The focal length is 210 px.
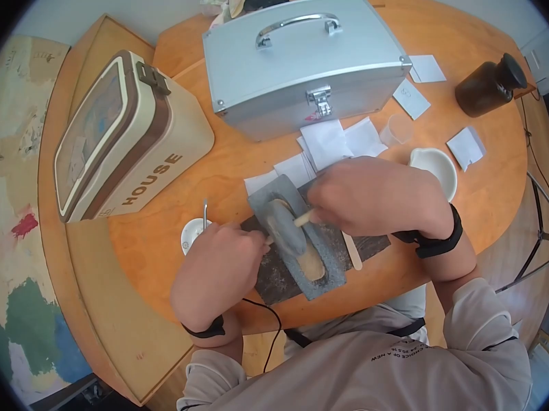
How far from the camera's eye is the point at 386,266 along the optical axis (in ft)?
1.055

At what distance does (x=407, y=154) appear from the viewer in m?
0.293

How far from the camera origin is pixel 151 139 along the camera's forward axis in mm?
229

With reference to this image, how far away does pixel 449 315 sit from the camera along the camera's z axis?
17.2 cm

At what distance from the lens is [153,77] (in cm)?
20.5

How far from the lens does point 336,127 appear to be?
1.039 feet

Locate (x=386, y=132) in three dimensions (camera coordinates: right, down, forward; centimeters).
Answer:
(18.8, -12.5, 30.5)

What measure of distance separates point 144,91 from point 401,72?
0.990 feet

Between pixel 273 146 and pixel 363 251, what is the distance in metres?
0.228

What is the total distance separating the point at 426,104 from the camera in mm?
283

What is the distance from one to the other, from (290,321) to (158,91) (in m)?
0.449

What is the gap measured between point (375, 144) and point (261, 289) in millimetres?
305

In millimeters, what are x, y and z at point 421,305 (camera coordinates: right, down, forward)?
(366, 250, 389)

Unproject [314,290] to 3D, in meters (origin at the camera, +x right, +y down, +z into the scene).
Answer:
(0.053, 0.114, 0.263)

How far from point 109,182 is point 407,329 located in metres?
0.615

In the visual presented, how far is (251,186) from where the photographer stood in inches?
14.05

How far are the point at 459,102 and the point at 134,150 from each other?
0.578 m

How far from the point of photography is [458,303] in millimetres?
163
